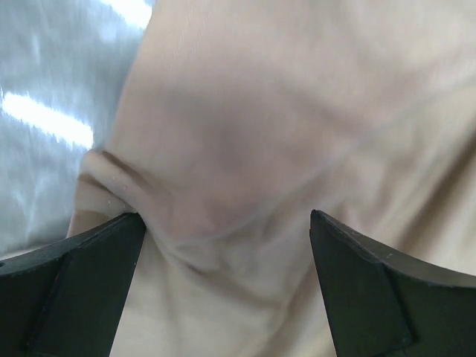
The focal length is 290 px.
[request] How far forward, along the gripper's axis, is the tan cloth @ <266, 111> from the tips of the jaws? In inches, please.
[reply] Close to 1.6 in.
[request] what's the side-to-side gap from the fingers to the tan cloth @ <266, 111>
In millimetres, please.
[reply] Estimate: 21 mm right.
